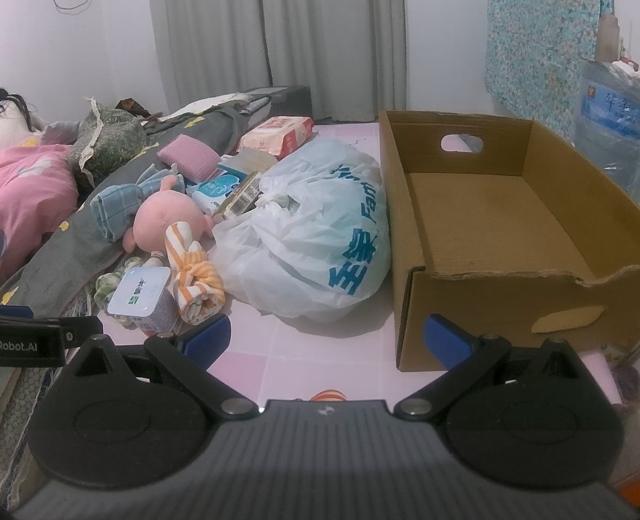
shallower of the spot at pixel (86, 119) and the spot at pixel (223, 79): the spot at pixel (86, 119)
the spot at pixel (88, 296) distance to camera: 30 cm
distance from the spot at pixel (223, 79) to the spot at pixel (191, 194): 243 cm
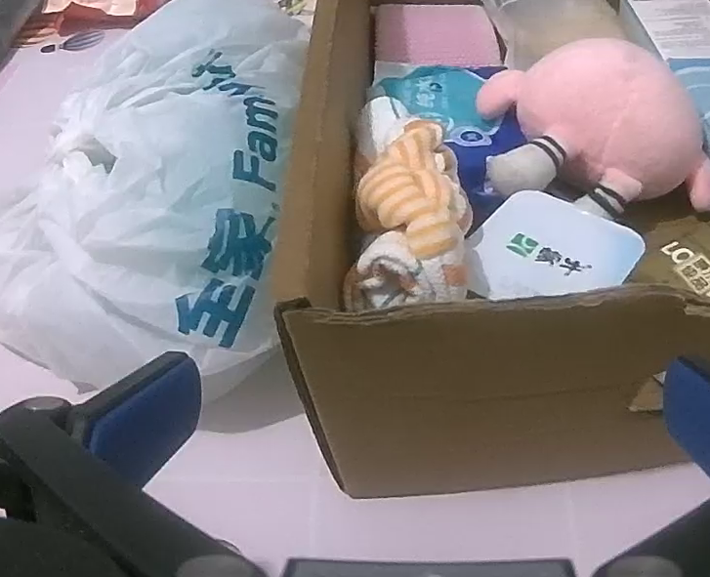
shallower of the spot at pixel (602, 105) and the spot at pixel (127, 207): the spot at pixel (127, 207)
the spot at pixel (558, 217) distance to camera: 29 cm
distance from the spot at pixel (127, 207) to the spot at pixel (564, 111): 21 cm
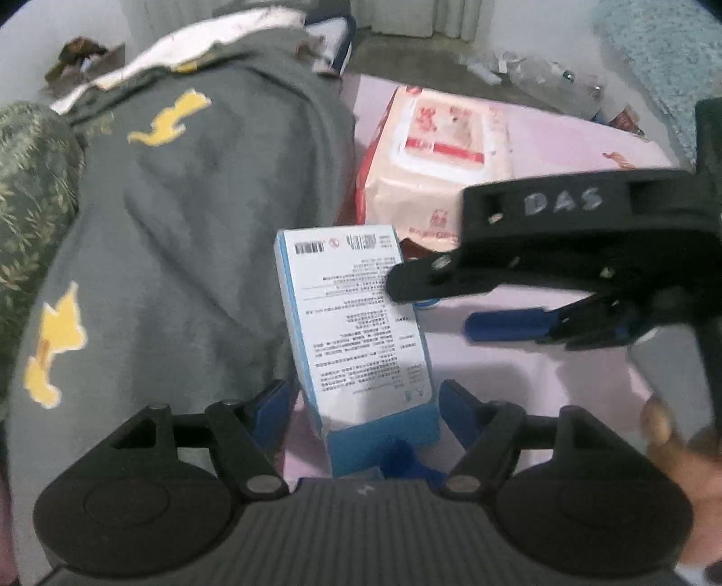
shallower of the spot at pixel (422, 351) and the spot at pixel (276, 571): the spot at pixel (276, 571)
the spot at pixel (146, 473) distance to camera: 5 cm
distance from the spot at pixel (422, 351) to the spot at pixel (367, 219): 10 cm
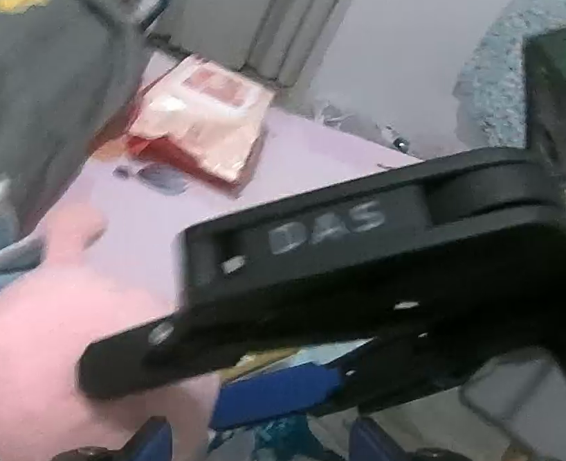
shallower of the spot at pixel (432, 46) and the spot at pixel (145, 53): the spot at pixel (145, 53)
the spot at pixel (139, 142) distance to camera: 42 cm
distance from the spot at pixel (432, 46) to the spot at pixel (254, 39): 80 cm
